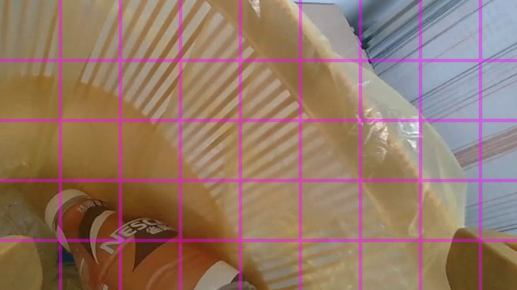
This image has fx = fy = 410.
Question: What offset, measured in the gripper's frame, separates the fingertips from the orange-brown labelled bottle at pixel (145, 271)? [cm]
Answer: Left by 4.4 cm / down by 8.6 cm / forward by 6.9 cm

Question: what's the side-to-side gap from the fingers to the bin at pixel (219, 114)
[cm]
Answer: Left by 0.9 cm

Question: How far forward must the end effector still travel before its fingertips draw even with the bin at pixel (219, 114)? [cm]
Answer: Around 9.0 cm

